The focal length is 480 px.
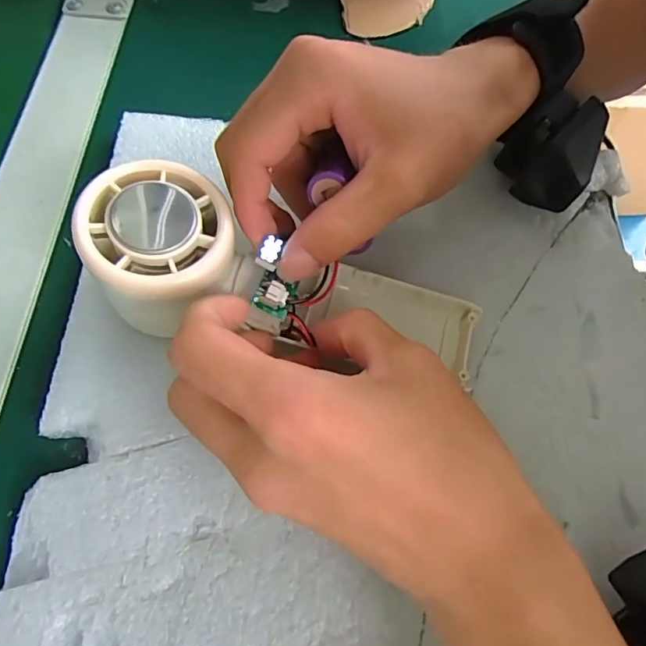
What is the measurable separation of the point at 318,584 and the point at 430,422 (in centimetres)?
8.7

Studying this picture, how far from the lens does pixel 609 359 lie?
21.8 centimetres

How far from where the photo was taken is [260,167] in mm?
177

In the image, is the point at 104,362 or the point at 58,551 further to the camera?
the point at 104,362

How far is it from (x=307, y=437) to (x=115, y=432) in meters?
0.106

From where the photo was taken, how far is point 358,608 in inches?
7.00

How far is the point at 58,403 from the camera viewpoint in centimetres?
20.5

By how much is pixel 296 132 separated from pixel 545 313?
0.475 ft

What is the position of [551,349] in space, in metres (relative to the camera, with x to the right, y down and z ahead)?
(0.107, 0.012, 0.222)

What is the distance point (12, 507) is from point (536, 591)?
19.6 centimetres

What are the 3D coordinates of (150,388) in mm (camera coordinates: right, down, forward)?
(-73, 28, 208)

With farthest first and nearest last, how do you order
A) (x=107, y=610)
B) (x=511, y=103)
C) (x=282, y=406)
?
(x=511, y=103) → (x=107, y=610) → (x=282, y=406)

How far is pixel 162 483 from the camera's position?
7.60 inches

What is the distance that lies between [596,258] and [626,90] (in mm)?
127

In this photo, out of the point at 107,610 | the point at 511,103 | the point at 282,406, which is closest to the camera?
the point at 282,406

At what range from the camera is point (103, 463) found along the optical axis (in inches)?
7.64

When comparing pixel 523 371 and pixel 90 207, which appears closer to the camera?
pixel 90 207

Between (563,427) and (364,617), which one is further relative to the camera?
(563,427)

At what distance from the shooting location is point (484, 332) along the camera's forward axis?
0.227m

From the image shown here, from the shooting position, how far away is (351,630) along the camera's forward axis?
0.573 feet

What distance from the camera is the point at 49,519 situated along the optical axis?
18.6 centimetres

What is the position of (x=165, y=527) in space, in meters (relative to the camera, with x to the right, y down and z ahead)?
(-0.061, 0.079, 0.187)

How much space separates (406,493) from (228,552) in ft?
0.291
